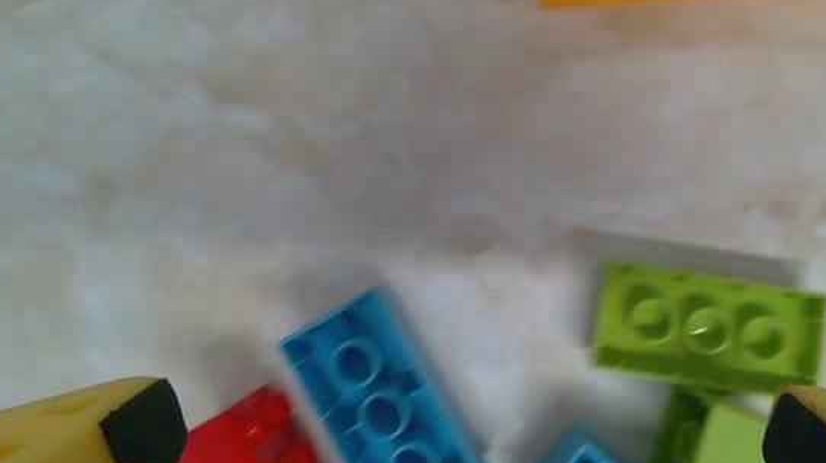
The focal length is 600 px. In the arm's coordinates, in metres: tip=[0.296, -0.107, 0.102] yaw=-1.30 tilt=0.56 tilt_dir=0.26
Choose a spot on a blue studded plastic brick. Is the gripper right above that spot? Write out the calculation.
Blue studded plastic brick: at (384, 430)
Going straight down, the gripper lands at: (468, 335)
Error right in the picture ~ -0.023 m
Error up in the picture ~ -0.024 m
Picture right, in the arm's axes = (cos(yaw), sin(yaw)) = (cos(-1.30), sin(-1.30)) = (0.267, -0.964)
Picture up, in the arm's axes = (-sin(yaw), cos(yaw)) = (0.964, 0.267)
Move = error right * picture right + error up * picture up = -0.023 * (0.267, -0.964) + (-0.024) * (0.964, 0.267) = (-0.029, 0.016) m
New position = tip + move = (0.296, -0.107) + (-0.029, 0.016) = (0.267, -0.091) m
Distance to move = sqrt((-0.029)**2 + 0.016**2) = 0.033 m
Lined up (within 0.02 m)? 0.033 >= 0.02, so no
